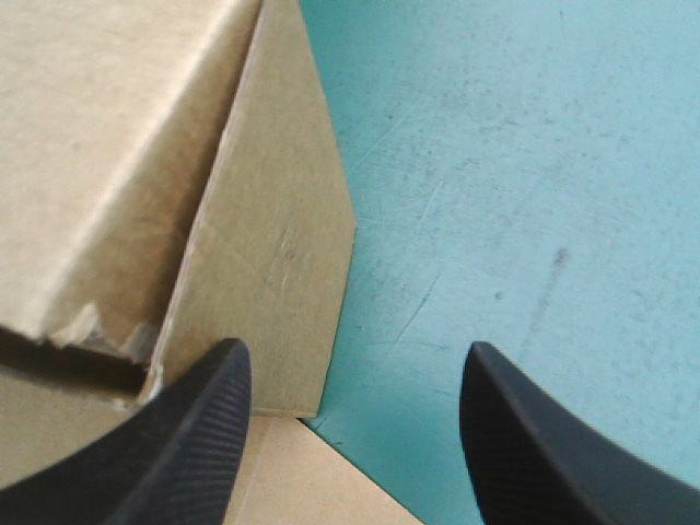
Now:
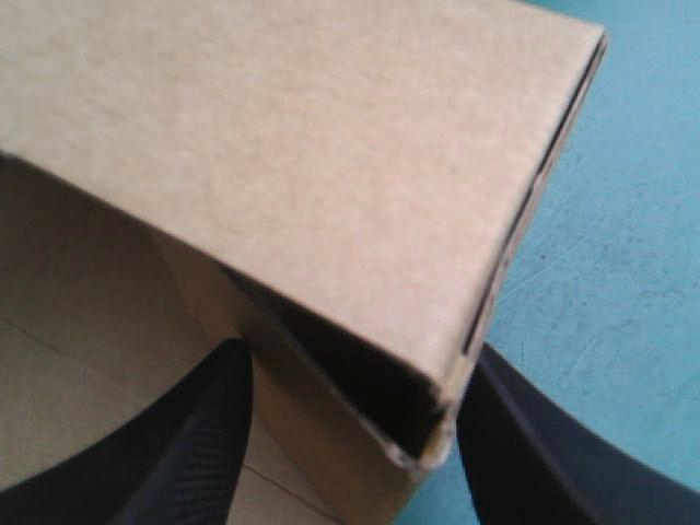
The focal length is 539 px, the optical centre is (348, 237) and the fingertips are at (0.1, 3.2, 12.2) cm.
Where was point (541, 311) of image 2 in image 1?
[393, 167]
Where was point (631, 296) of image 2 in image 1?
[470, 136]
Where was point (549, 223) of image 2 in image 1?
[393, 83]
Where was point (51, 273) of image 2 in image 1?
out of view
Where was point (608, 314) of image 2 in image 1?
[451, 157]
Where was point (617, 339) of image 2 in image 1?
[460, 177]
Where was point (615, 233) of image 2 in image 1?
[452, 79]
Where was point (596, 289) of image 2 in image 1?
[439, 136]
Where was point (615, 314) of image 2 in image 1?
[456, 155]
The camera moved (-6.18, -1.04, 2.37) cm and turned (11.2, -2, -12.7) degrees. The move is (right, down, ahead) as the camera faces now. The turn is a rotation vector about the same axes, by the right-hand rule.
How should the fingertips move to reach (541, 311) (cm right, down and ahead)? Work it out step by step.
In image 1: (393, 167)
Lens distortion: small
With the camera's turn undone = (393, 167) rotated by (-11.2, 2, 12.7) degrees = (414, 286)
Parallax in x = 414 − 541 = -127 px
Pixels from centre = 414 − 348 = 66 px
Depth = (focal length × move right − pixels from centre × move ahead) ÷ parallax = (539 × (-6.18) − 66 × 2.37) ÷ (-127) = (-3331.02 − 156.42) ÷ (-127) = -3487.44 ÷ (-127) = 27.5 cm
Right of the camera = (x − centre x) × depth ÷ focal length = (541 − 348) × 27.5 ÷ 539 = 9.8 cm
Down from the camera = (y − centre y) × depth ÷ focal length = (311 − 237) × 27.5 ÷ 539 = 3.8 cm
Offset = (right, down, depth) − fingertips = (9.8, 3.8, 27.5) − (0.1, 3.2, 12.2) = (9.7, 0.6, 15.3) cm
Is that point where the fingertips would close? no
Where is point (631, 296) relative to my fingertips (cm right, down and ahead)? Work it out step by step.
In image 1: (470, 136)
Lens distortion: small
With the camera's turn undone = (470, 136) rotated by (-11.2, 2, 12.7) degrees = (496, 272)
Parallax in x = 496 − 631 = -135 px
Pixels from centre = 496 − 348 = 148 px
Depth = (focal length × move right − pixels from centre × move ahead) ÷ parallax = (539 × (-6.18) − 148 × 2.37) ÷ (-135) = (-3331.02 − 350.76) ÷ (-135) = -3681.78 ÷ (-135) = 27.3 cm
Right of the camera = (x − centre x) × depth ÷ focal length = (631 − 348) × 27.3 ÷ 539 = 14.3 cm
Down from the camera = (y − centre y) × depth ÷ focal length = (296 − 237) × 27.3 ÷ 539 = 3.0 cm
Offset = (right, down, depth) − fingertips = (14.3, 3.0, 27.3) − (0.1, 3.2, 12.2) = (14.2, -0.2, 15.1) cm
Is that point where the fingertips would close? no
